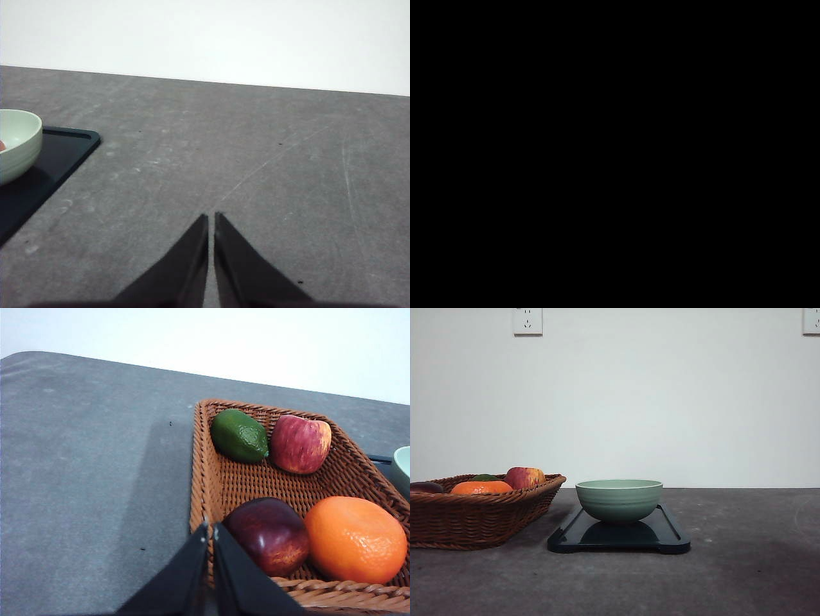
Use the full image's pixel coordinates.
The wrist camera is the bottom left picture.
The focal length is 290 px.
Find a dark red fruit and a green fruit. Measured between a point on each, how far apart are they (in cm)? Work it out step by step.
Dark red fruit: at (268, 534), depth ≈ 20.0 cm
Green fruit: at (240, 436), depth ≈ 34.9 cm
Difference across the image ≈ 8.0 cm
Depth difference = 34.9 − 20.0 = 14.9 cm
Straight-line distance = √(difference across the image² + depth difference²) = √(8.0² + 14.9²) = 16.9 cm
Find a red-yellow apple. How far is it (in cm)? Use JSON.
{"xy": [301, 444], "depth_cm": 33.4}
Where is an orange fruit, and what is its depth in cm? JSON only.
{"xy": [355, 538], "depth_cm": 21.0}
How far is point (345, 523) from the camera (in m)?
0.220
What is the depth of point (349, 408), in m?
0.673
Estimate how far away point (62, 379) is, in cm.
54.5
